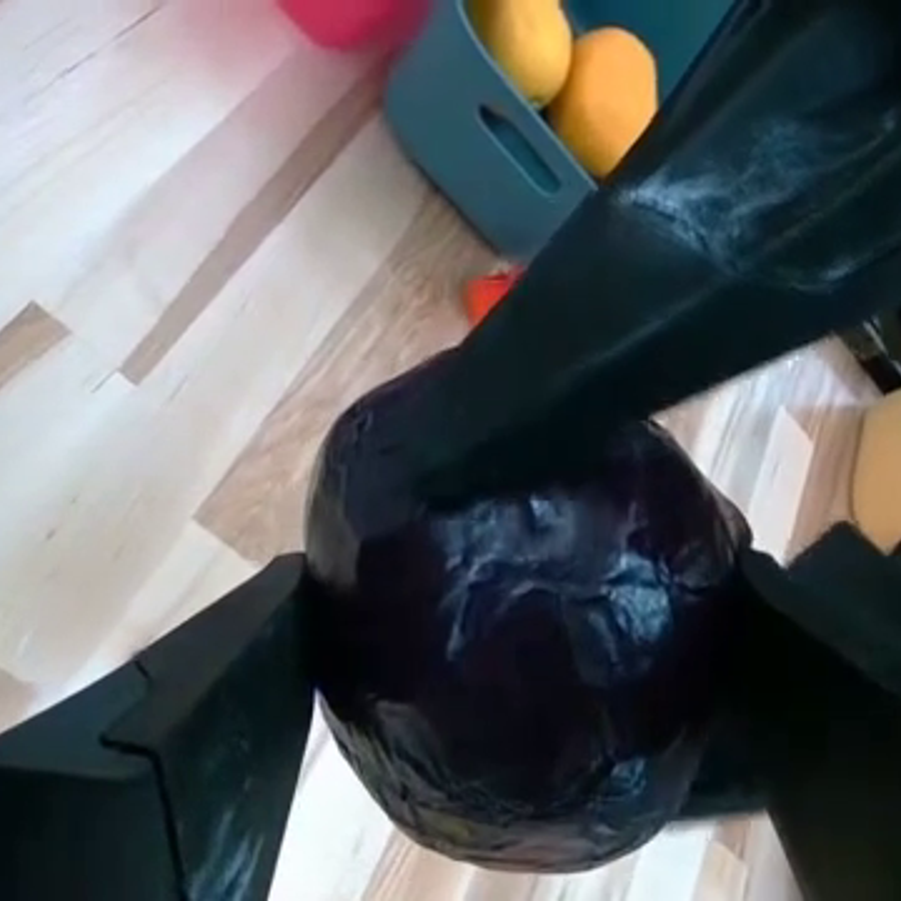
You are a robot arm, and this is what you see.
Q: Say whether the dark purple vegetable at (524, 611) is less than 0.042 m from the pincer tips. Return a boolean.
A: True
